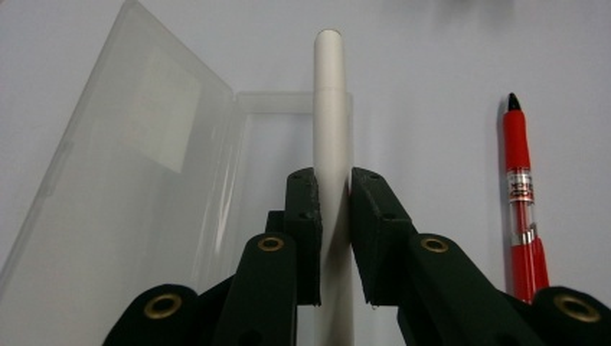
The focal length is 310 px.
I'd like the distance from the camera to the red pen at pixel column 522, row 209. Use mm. 159 mm
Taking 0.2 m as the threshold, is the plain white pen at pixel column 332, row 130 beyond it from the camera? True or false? false
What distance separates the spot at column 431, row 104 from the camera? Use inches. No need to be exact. 8 in
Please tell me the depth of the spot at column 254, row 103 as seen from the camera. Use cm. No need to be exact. 21 cm
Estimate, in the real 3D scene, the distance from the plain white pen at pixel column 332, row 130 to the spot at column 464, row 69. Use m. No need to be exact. 0.16 m
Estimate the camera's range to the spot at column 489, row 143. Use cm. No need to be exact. 19 cm
